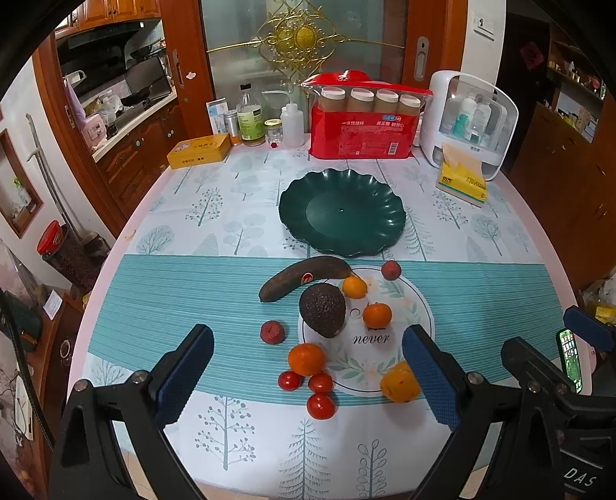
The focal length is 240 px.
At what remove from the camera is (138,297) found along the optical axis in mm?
351

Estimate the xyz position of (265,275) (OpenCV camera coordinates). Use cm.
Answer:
(-6.8, 4.1, 38.0)

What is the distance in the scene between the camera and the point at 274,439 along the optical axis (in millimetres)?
224

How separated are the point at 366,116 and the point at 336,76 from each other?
0.401ft

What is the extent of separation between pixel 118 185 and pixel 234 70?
3.481 ft

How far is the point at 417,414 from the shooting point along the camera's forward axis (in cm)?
23.5

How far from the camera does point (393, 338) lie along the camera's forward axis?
1.011 ft

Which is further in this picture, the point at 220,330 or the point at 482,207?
the point at 482,207

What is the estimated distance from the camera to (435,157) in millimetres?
570

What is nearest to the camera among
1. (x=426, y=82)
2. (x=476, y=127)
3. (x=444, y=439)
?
(x=444, y=439)

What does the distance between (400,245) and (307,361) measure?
10.55 inches

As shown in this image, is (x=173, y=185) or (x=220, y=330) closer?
(x=220, y=330)

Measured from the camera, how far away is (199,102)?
0.625 metres

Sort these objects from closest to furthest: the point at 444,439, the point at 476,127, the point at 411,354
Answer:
1. the point at 411,354
2. the point at 444,439
3. the point at 476,127

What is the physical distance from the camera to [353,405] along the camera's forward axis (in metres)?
0.253

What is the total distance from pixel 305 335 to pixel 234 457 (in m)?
0.200

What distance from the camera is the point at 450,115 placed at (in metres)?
0.545

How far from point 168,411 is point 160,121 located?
203.2 cm

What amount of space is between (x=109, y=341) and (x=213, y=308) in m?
0.226

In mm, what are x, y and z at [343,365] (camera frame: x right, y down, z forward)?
(47, 152, 287)

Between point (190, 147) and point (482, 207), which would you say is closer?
point (482, 207)

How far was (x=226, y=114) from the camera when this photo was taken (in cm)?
60.8

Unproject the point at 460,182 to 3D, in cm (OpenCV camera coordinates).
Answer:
(37.1, -16.8, 48.3)
